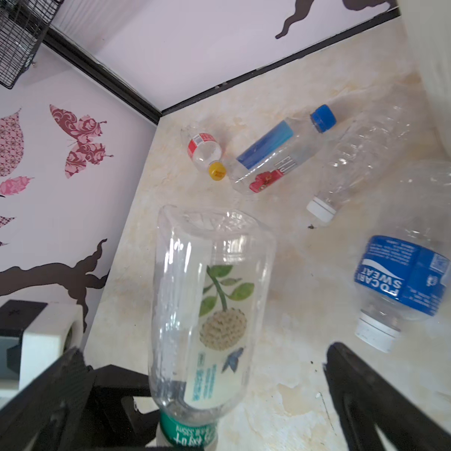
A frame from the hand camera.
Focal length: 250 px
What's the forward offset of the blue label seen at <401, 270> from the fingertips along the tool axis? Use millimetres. The blue label seen at <401, 270>: 109 millimetres.
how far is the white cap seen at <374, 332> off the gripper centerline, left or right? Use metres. 0.149 metres right, more or less.
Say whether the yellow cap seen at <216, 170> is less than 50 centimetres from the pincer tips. Yes.
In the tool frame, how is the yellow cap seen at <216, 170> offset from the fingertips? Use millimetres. The fingertips will meet the yellow cap seen at <216, 170> after a gripper-frame move of 15 millimetres right, 46 millimetres down and 383 millimetres forward.
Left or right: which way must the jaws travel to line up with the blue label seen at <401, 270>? Right!
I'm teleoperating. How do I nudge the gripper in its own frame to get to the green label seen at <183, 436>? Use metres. Move 0.014 metres left, 0.088 metres down and 0.017 metres forward.
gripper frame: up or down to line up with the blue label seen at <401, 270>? In the gripper's frame, the vertical direction toward the blue label seen at <401, 270> is down.
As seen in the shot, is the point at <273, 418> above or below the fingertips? The point at <273, 418> appears below the fingertips in the shot.
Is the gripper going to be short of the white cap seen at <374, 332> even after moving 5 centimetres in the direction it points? Yes.
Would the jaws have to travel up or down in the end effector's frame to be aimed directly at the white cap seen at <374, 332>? To aim directly at the white cap seen at <374, 332>, the end effector must shift, in its own frame, down.
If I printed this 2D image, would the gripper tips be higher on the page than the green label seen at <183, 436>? Yes.
